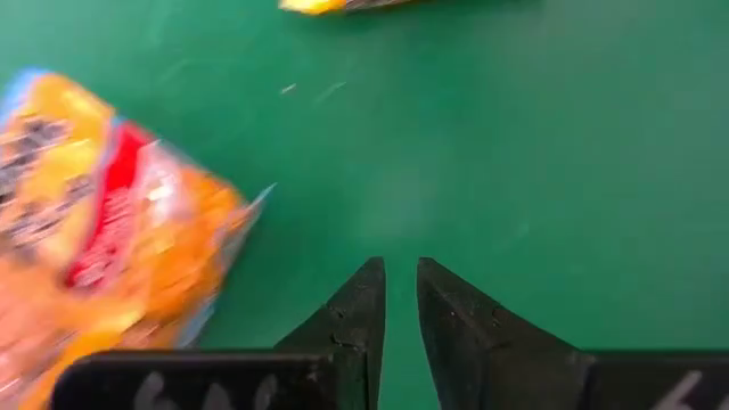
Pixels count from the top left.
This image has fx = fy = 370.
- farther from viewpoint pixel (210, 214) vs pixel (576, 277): Pixel (576, 277).
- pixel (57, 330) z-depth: 121 mm.
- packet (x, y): (103, 228)
